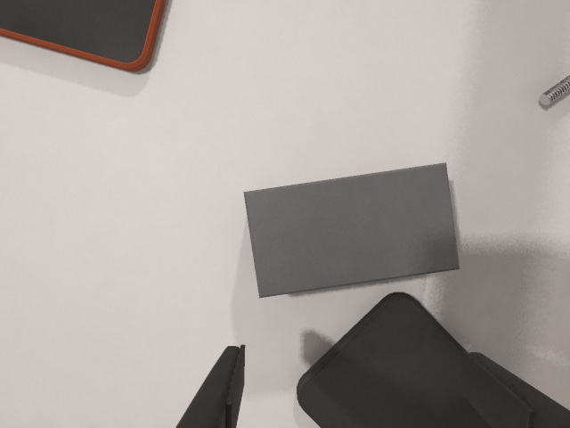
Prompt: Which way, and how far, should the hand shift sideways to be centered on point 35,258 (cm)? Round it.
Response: 15 centimeters to the left

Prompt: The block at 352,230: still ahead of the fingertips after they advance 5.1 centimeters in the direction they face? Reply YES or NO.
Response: NO

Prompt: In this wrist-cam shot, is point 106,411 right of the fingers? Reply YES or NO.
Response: NO

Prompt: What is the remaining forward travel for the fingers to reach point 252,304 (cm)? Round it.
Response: around 6 centimeters

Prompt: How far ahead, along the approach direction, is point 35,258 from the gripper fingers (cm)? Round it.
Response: around 7 centimeters

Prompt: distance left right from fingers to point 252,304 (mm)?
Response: 39 millimeters to the left

